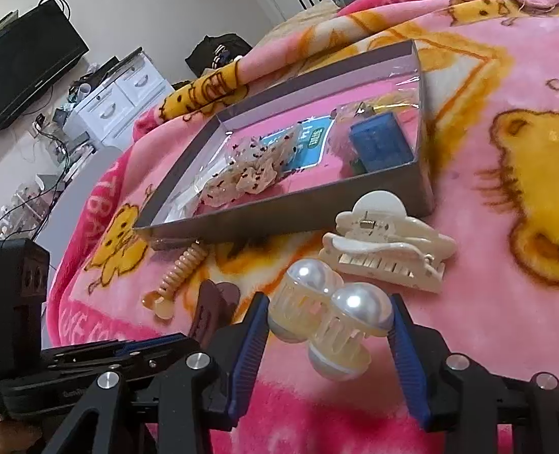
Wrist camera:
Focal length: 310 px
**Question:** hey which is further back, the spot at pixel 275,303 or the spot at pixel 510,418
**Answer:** The spot at pixel 275,303, I'd say.

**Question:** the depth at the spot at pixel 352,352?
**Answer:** The depth is 9.8 centimeters.

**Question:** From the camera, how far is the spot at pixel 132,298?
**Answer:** Estimated at 30.9 centimeters.

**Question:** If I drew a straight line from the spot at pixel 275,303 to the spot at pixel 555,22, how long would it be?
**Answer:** 43.6 centimeters

